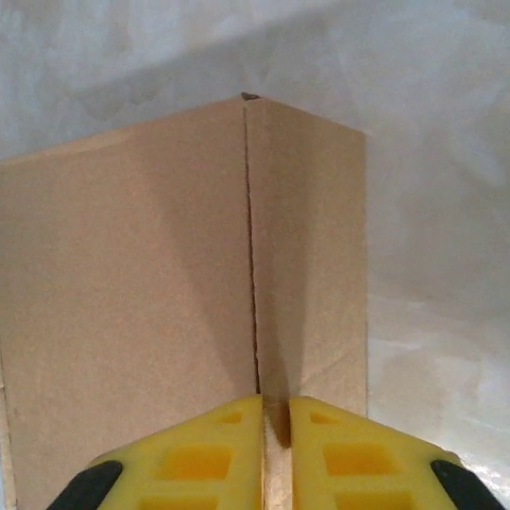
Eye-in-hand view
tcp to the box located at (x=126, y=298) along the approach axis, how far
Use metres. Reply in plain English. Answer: Along where the gripper points, the separation between its tips and the box located at (x=126, y=298) is 0.034 m.
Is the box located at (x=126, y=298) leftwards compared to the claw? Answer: yep
